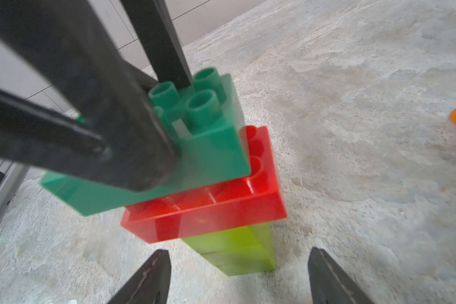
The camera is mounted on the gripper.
Wrist-cam up/down from the tool axis toward the red brick at pixel (223, 212): up
lateral gap from the gripper to the red brick at pixel (223, 212) (centimeters; use signs: + is left): 0.6
depth of the red brick at pixel (223, 212) (centimeters): 7.4
